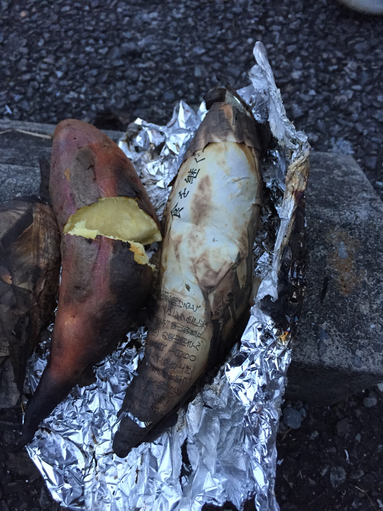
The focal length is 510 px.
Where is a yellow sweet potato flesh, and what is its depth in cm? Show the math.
Pixel: (116, 224)
Endpoints: (71, 215), (160, 234)
Span in the image = sqrt((160 - 71)^2 + (234 - 215)^2) = 91 px
True span: about 5.1 cm
Depth = focal length * true span / span in the image = 510 * 5.1 / 91 = 28.6 cm
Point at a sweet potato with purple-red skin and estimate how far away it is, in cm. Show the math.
Pixel: (94, 257)
Endpoints: (30, 441), (106, 137)
Span in the image = sqrt((106 - 30)^2 + (441 - 137)^2) = 313 px
True span: about 17.5 cm
Depth = focal length * true span / span in the image = 510 * 17.5 / 313 = 28.5 cm
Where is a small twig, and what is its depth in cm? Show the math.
Pixel: (34, 134)
Endpoints: (15, 130), (51, 137)
Span in the image = sqrt((51 - 15)^2 + (137 - 130)^2) = 37 px
True span: about 2.8 cm
Depth = focal length * true span / span in the image = 510 * 2.8 / 37 = 38.6 cm
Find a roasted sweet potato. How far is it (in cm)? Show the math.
Pixel: (199, 267)
Endpoints: (123, 456), (240, 100)
Span in the image = sqrt((240 - 123)^2 + (456 - 100)^2) = 375 px
True span: about 20.6 cm
Depth = focal length * true span / span in the image = 510 * 20.6 / 375 = 28.0 cm
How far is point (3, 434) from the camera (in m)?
0.352
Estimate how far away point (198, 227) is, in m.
0.277
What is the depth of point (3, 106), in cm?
47.2
